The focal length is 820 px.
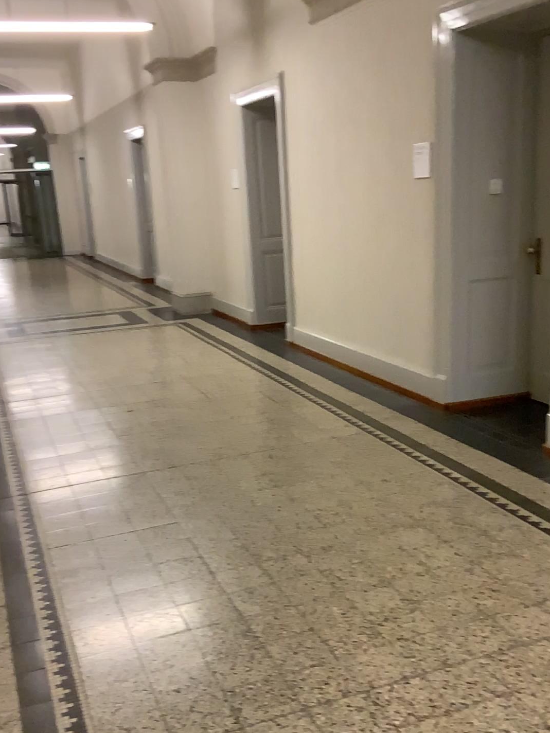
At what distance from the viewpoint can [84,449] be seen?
4.97 m

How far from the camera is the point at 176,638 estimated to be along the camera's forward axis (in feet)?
9.42

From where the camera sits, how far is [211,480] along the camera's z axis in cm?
439

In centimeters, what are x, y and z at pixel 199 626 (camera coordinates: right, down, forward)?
(-27, 95, 295)

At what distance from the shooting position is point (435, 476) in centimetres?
424

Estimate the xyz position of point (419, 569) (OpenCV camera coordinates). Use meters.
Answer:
(0.59, 0.82, 3.27)

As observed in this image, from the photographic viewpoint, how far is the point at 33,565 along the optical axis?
3519 mm

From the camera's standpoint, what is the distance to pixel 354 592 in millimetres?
3125

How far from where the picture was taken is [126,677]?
104 inches

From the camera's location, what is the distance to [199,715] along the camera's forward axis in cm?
243

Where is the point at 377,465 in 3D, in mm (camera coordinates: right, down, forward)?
(562, 542, 4453)

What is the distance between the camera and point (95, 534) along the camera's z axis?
380 cm
